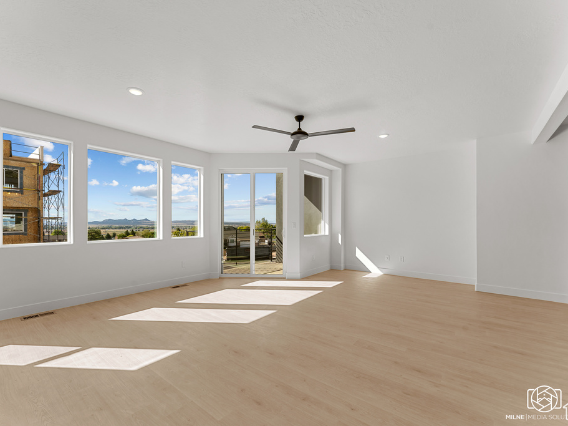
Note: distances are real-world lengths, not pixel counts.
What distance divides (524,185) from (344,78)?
4004mm

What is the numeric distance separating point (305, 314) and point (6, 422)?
298cm

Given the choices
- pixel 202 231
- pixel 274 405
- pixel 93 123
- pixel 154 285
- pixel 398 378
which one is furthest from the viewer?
pixel 202 231

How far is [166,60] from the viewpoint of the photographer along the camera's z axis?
258 centimetres

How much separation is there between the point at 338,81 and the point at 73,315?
442 cm

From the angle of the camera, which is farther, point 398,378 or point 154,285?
point 154,285

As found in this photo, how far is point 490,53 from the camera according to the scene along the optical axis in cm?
258

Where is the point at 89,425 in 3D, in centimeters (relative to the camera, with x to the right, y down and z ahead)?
(-121, 132, 166)

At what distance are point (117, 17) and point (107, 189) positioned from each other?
332cm

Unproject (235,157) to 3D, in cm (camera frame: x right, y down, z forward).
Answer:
(-110, -123, 614)

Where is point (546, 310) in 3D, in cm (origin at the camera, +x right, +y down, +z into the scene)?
(371, 139, 413)

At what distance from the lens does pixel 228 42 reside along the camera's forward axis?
2.34 m

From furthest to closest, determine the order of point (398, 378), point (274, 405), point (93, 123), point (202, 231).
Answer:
point (202, 231) → point (93, 123) → point (398, 378) → point (274, 405)

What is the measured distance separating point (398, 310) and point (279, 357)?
2250 mm

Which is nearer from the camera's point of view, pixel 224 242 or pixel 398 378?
pixel 398 378

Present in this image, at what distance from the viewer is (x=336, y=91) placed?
3.31 metres

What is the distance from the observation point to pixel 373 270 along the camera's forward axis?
7.05 m

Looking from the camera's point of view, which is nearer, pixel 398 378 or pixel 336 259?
pixel 398 378

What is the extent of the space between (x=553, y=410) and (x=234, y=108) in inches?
162

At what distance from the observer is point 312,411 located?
6.14ft

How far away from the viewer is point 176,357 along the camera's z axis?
2.55 m

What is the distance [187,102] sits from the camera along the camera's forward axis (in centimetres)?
350

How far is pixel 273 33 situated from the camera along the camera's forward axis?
2.25 metres
